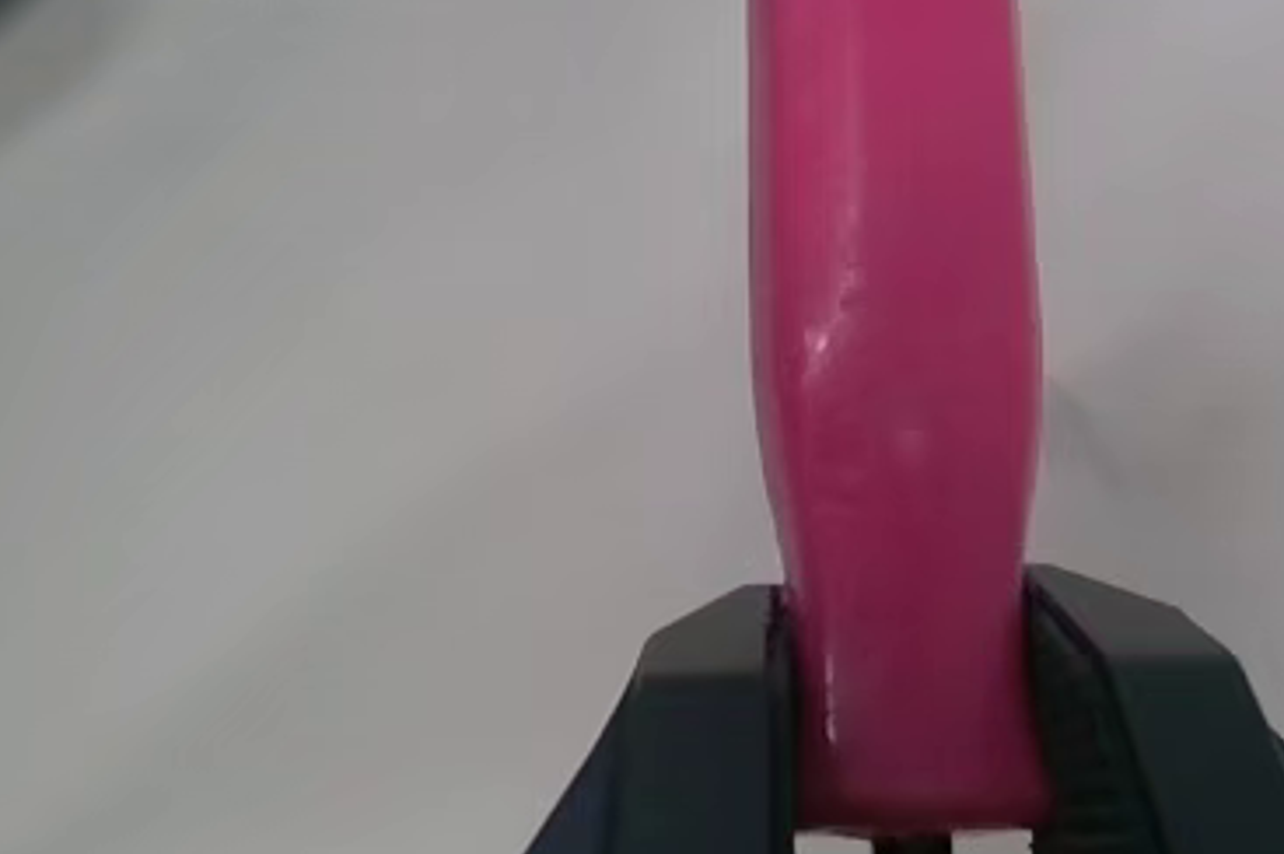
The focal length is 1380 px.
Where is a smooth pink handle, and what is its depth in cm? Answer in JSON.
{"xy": [900, 355], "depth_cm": 9.0}
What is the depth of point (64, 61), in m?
0.19
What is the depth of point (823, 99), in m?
0.09
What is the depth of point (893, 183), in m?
0.09
